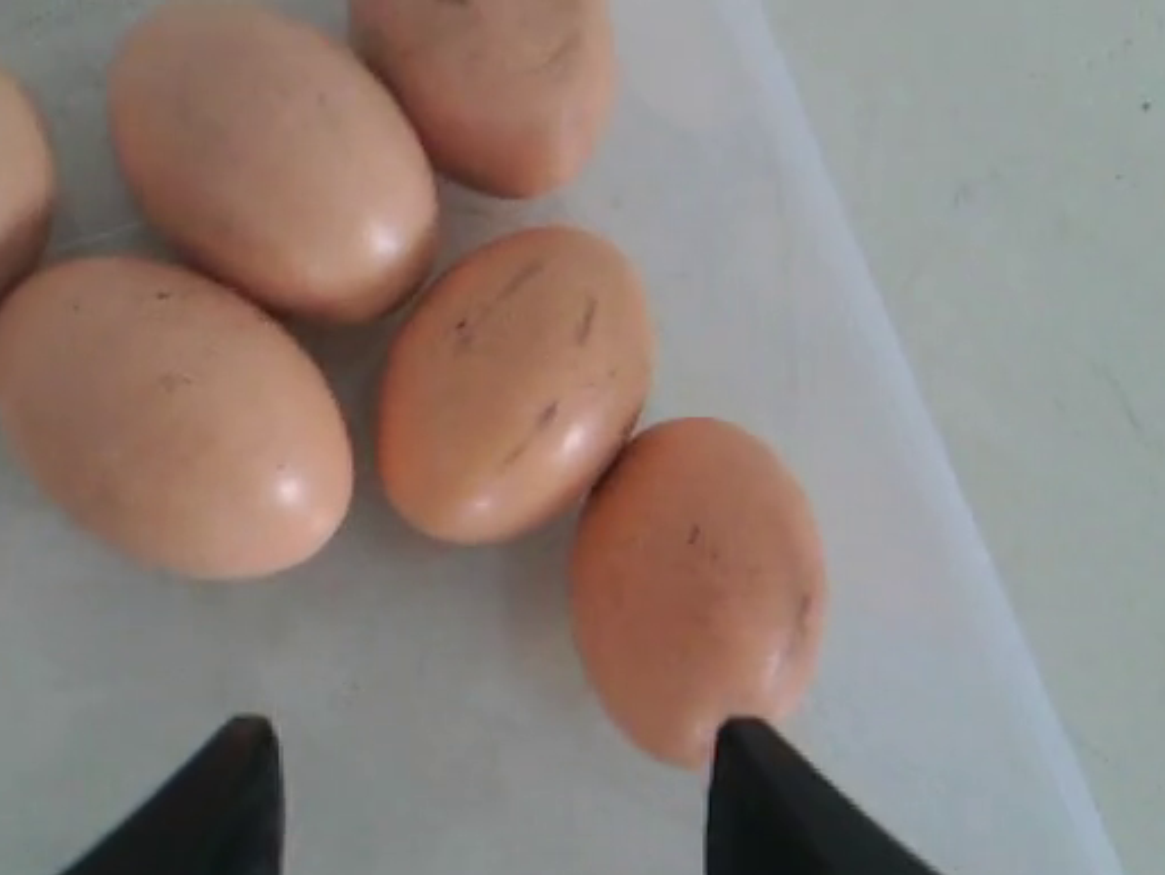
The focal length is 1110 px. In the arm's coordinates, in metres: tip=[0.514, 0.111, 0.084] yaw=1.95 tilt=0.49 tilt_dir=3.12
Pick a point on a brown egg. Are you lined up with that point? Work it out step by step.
Brown egg: pixel (164, 409)
Going straight down, the gripper lands at: (407, 715)
Error right in the picture ≈ -0.041 m
Error up in the picture ≈ 0.046 m
Picture right, in the arm's axes = (cos(yaw), sin(yaw)) = (cos(1.95), sin(1.95)) = (-0.370, 0.929)
Picture up, in the arm's axes = (-sin(yaw), cos(yaw)) = (-0.929, -0.370)
Move = error right × picture right + error up × picture up = -0.041 × (-0.370, 0.929) + 0.046 × (-0.929, -0.370) = (-0.028, -0.055) m
Goal = tip + move = (0.514, 0.111) + (-0.028, -0.055) = (0.486, 0.056) m
Distance to move = √((-0.028)² + (-0.055)²) = 0.062 m
Lined up (within 0.02 m)? 0.062 ≥ 0.02, so no
